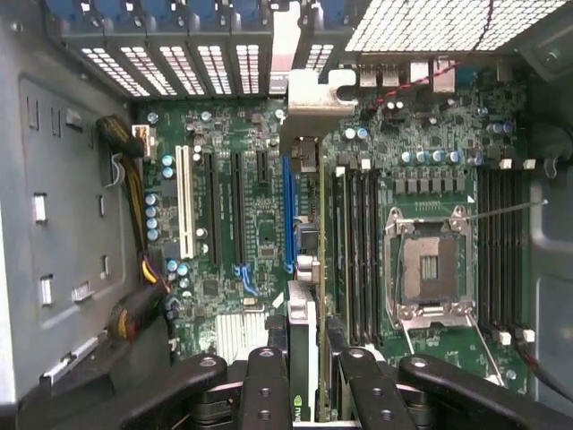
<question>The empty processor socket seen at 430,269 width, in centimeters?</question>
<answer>7.6</answer>
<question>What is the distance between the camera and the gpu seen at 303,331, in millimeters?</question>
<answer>133</answer>
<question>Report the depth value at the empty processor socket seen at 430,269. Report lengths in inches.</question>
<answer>11.7</answer>
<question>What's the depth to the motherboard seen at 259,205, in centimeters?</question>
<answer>28.5</answer>
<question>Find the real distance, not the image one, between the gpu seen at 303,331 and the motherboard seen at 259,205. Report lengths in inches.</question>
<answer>6.4</answer>
